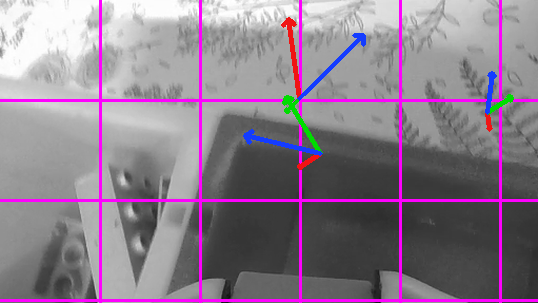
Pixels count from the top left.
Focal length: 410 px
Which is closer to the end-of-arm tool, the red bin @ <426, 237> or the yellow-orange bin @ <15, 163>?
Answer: the red bin
